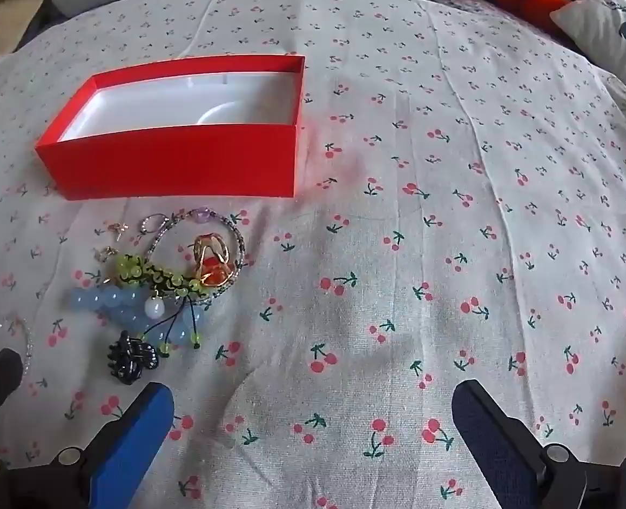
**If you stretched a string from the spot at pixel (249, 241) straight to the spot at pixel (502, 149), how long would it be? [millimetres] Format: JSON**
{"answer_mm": 224}

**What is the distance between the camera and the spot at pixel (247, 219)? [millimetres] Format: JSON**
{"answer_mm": 198}

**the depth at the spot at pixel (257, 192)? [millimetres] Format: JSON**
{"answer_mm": 206}

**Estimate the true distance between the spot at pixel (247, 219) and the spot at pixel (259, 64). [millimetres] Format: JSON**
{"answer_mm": 120}

